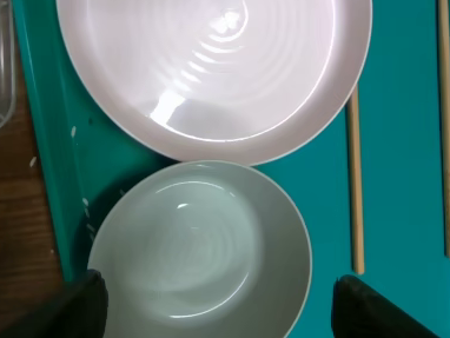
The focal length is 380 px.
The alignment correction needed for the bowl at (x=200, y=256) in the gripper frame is 12 mm left and 93 mm down.
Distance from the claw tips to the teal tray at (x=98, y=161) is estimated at 152 mm.
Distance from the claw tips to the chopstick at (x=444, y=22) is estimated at 282 mm.
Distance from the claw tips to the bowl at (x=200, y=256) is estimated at 153 mm.
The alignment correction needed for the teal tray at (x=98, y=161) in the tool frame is 72 mm left and 31 mm down.
